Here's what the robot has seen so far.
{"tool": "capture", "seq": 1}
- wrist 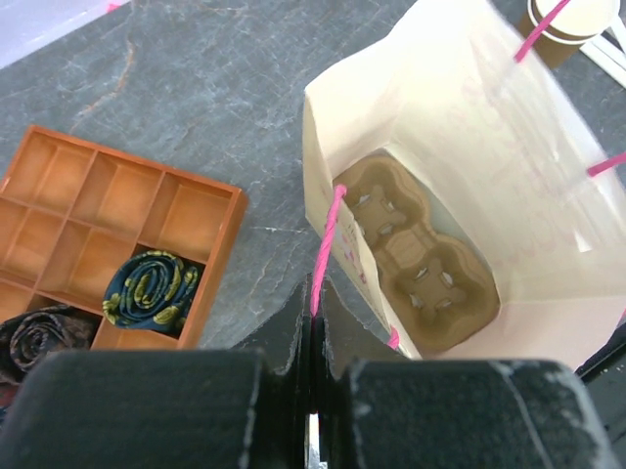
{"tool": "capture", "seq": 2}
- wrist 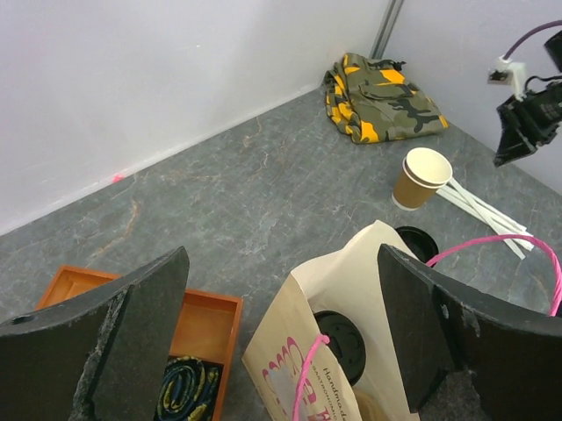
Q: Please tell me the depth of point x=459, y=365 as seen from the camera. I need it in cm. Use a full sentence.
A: The z-distance from the camera to point x=459, y=365 is 8.1 cm.
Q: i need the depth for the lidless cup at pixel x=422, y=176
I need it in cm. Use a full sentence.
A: In camera coordinates, the lidless cup at pixel x=422, y=176 has a depth of 61.3 cm.
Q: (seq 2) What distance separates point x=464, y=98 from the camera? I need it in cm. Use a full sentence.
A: The photo places point x=464, y=98 at a depth of 88.0 cm.
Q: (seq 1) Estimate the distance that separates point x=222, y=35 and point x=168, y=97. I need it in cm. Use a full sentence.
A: The vector from point x=222, y=35 to point x=168, y=97 has a length of 11.3 cm.
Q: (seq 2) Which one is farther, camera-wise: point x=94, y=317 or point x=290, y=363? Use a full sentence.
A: Looking at point x=94, y=317 and point x=290, y=363, the one further back is point x=290, y=363.
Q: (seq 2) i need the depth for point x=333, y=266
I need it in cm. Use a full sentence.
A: The distance from the camera to point x=333, y=266 comes out to 32.1 cm.
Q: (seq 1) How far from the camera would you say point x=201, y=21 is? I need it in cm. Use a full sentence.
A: The range from the camera to point x=201, y=21 is 52.0 cm.
